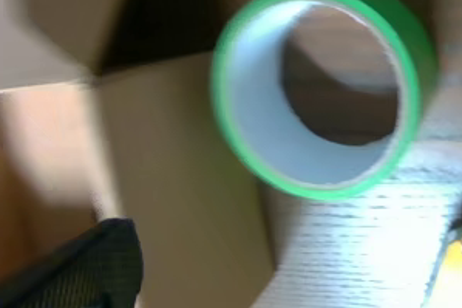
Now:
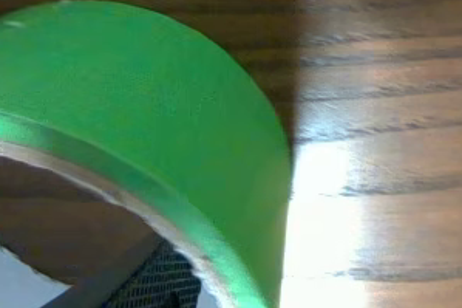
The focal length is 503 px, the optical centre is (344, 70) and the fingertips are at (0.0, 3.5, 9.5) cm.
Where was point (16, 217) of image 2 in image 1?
[302, 97]
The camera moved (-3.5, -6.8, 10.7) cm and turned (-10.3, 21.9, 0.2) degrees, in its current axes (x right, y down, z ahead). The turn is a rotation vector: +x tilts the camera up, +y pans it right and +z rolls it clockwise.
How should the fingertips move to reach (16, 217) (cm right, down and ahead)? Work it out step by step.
Match in image 1: (302, 97)
Lens distortion: small
With the camera's turn undone = (302, 97) rotated by (10.3, -21.9, -0.2) degrees = (90, 3)
Parallax in y = 3 - 217 = -214 px
Pixels from centre = 3 - 70 = -67 px
Depth = (focal length · move down - pixels from centre · move ahead) / parallax = (503 · (-6.8) - (-67) · 10.7) / (-214) = (-3420.4 - (-716.9)) / (-214) = -2703.5 / (-214) = 12.6 cm
Right of the camera = (x - centre x) · depth / focal length = (16 - 344) · 12.6 / 503 = -8.2 cm
Down from the camera = (y - centre y) · depth / focal length = (217 - 70) · 12.6 / 503 = 3.7 cm
Offset = (right, down, depth) - fingertips = (-8.2, 3.7, 12.6) - (0.0, 3.5, 9.5) = (-8.2, 0.2, 3.1) cm
Between the fingers? no
